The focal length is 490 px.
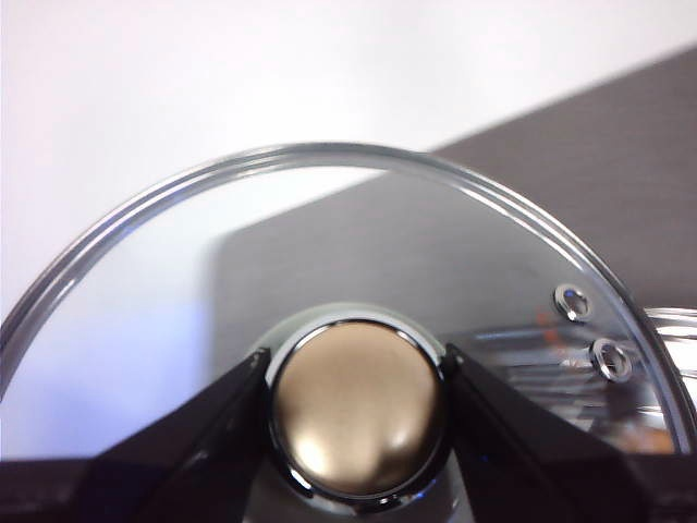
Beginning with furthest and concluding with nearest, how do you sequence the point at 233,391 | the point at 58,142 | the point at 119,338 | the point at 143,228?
the point at 58,142, the point at 119,338, the point at 143,228, the point at 233,391

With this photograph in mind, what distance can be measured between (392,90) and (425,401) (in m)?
0.662

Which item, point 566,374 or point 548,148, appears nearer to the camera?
point 566,374

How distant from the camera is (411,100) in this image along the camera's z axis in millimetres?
725

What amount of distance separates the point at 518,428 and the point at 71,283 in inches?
5.73

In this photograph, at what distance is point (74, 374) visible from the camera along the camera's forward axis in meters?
0.194

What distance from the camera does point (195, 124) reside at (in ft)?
2.330

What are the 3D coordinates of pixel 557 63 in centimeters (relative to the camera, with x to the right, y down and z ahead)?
(28.7, -28.5, 71.3)

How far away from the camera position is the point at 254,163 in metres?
0.177

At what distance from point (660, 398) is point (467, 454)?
9.8cm

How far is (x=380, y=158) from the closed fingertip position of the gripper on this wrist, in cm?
8.5

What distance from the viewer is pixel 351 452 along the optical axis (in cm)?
10.2

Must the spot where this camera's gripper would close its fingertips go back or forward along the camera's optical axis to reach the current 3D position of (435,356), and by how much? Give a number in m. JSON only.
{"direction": "back", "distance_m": 0.019}

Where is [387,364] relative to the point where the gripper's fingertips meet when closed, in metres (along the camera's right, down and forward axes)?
(0.007, -0.004, -0.023)

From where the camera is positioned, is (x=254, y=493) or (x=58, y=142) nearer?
(x=254, y=493)

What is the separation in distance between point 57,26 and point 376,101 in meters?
0.413

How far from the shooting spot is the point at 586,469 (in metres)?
0.066

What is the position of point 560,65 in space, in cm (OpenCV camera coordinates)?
(29.3, -28.2, 71.5)

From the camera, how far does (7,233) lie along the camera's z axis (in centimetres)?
66.2

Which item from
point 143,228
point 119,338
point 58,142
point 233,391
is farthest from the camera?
point 58,142

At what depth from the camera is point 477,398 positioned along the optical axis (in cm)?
10.0

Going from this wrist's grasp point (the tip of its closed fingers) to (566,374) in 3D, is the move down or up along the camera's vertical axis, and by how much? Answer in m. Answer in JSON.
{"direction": "down", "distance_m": 0.024}

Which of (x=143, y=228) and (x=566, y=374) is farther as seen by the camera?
(x=566, y=374)

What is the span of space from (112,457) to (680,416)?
17.0 centimetres

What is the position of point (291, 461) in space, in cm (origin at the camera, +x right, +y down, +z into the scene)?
(-1.3, 4.1, 10.2)

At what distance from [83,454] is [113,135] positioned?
613mm

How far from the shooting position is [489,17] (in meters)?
0.642
